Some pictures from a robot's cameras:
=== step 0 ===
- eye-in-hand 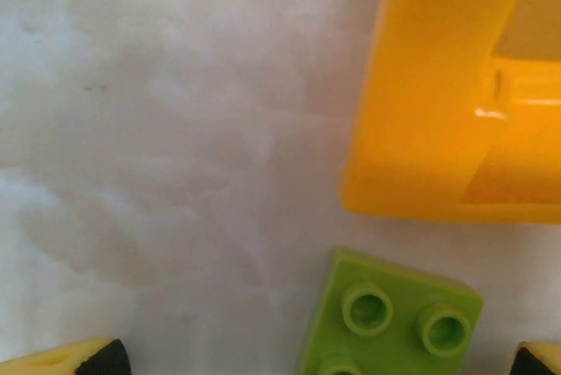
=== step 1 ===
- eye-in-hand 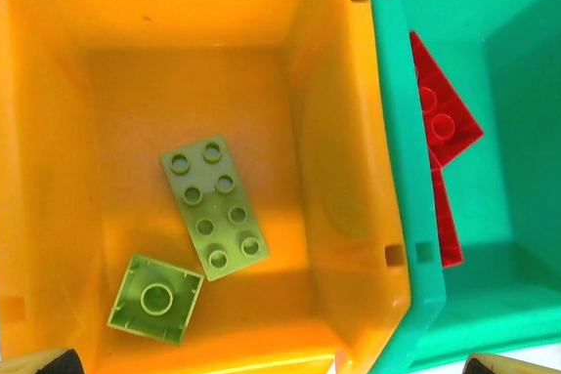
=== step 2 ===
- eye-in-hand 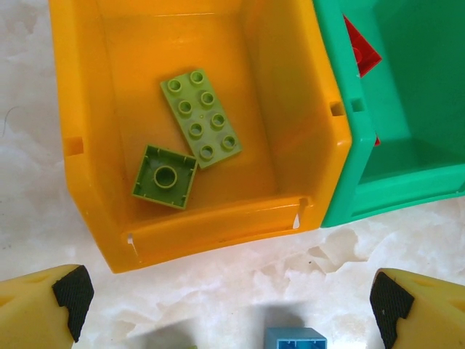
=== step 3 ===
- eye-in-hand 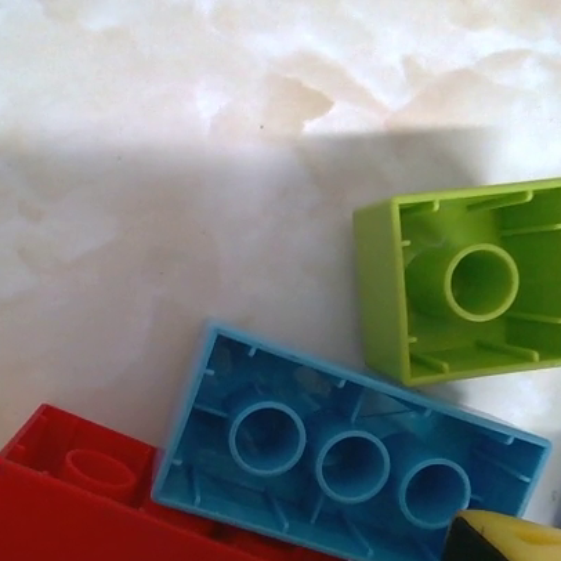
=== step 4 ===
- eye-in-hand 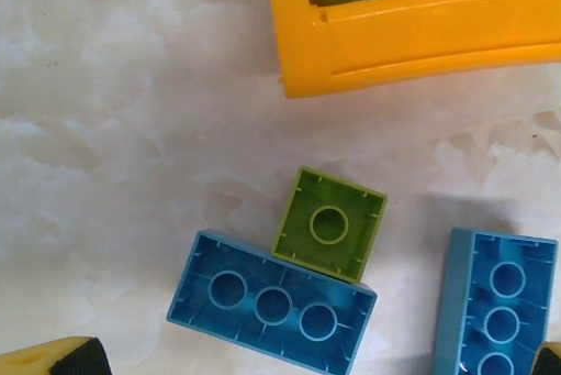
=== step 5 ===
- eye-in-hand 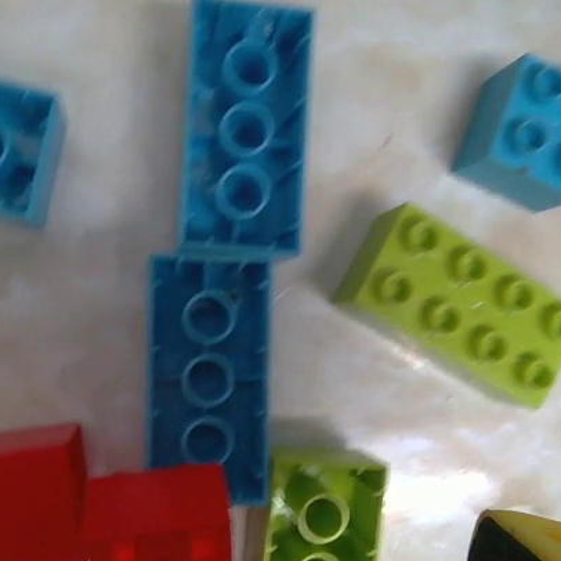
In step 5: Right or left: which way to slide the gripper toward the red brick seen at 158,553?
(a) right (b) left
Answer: (b) left
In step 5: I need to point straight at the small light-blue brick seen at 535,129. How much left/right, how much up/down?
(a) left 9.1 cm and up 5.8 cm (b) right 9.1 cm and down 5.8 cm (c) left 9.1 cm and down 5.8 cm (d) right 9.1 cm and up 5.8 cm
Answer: (d) right 9.1 cm and up 5.8 cm
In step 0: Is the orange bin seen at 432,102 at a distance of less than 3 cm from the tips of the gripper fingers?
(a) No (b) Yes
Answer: (a) No
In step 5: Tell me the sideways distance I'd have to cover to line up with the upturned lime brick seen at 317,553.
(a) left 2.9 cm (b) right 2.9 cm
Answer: (b) right 2.9 cm
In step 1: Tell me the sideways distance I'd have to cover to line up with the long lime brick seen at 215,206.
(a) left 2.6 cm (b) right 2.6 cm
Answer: (a) left 2.6 cm
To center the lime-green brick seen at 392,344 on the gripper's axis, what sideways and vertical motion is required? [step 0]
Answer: right 1.5 cm and up 1.0 cm
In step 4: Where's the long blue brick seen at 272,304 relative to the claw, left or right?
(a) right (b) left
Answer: (b) left
